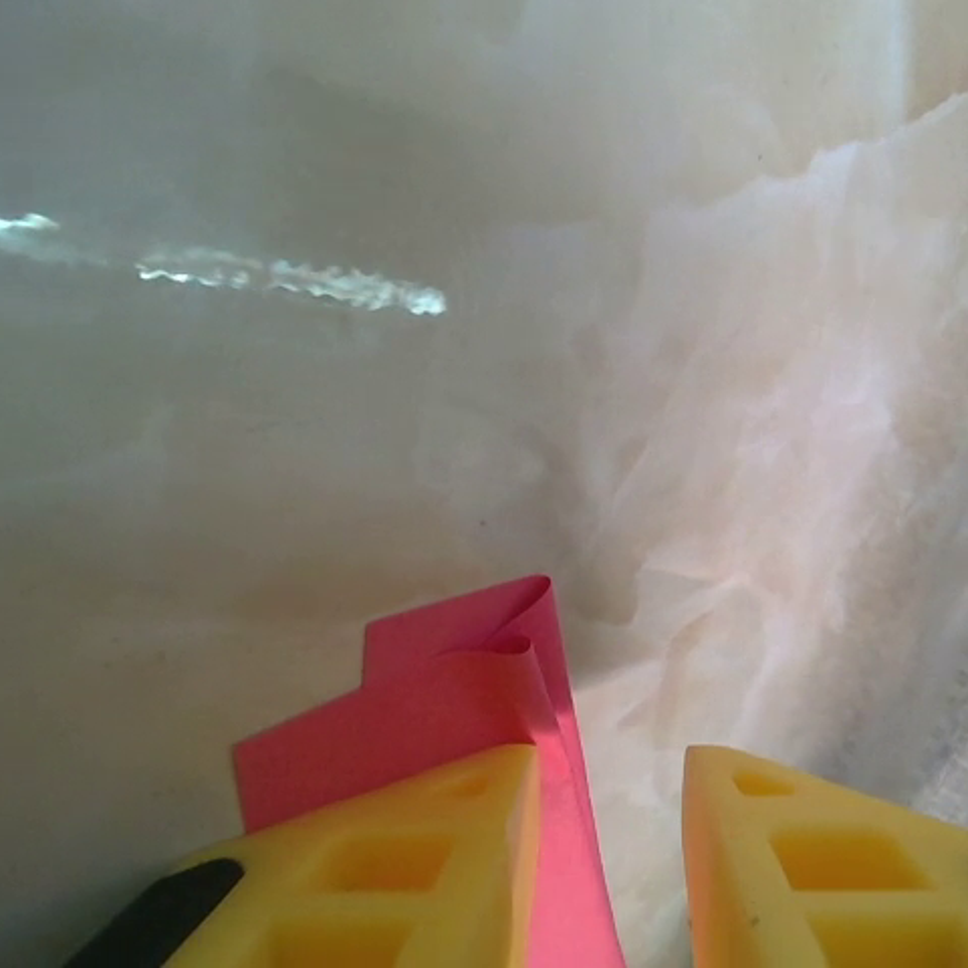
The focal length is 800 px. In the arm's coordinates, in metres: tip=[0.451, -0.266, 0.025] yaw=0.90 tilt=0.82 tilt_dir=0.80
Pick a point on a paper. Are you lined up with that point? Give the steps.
Paper: at (462, 674)
Where the gripper would land if lowered vertically: (580, 757)
Gap right in the image ≈ -0.014 m
Gap up in the image ≈ 0.022 m
Image right, in the arm's axes = (cos(yaw), sin(yaw)) = (cos(0.90), sin(0.90)) = (0.622, 0.783)
Image up, in the arm's axes = (-sin(yaw), cos(yaw)) = (-0.783, 0.622)
Move = gap right × image right + gap up × image up = -0.014 × (0.622, 0.783) + 0.022 × (-0.783, 0.622) = (-0.026, 0.003) m
New position = tip + move = (0.451, -0.266) + (-0.026, 0.003) = (0.425, -0.263) m
Length of the move = √((-0.026)² + 0.003²) = 0.026 m
Lined up (within 0.02 m)? 0.026 ≥ 0.02, so no
